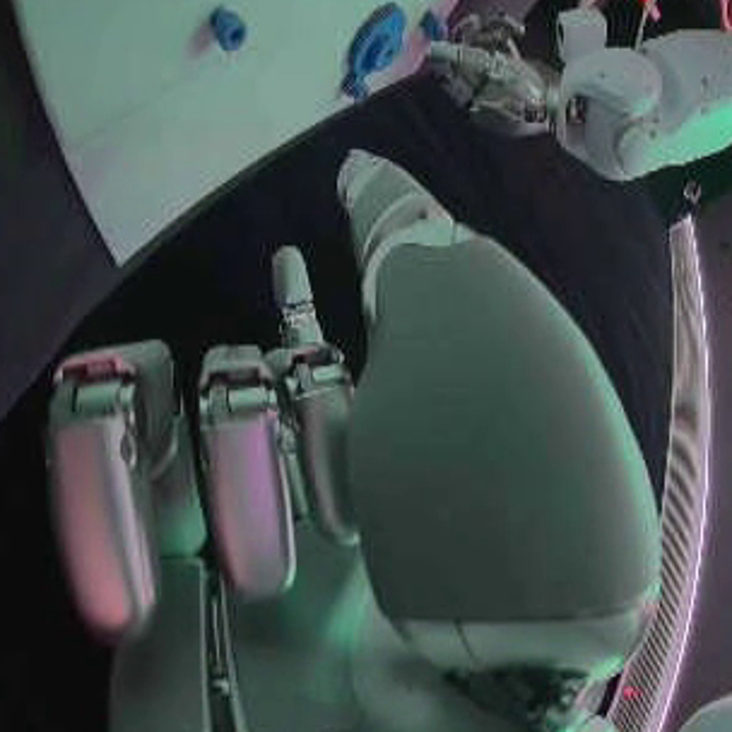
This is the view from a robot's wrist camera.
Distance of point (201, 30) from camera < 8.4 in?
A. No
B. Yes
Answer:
B.
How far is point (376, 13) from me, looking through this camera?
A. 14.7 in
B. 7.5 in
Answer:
B.
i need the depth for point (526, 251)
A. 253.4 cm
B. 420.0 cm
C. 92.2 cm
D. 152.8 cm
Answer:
C.
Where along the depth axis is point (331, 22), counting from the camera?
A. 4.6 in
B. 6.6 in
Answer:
B.
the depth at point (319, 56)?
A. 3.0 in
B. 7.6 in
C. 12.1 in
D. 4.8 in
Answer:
B.
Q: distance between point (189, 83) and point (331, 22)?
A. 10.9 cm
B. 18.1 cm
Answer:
A.
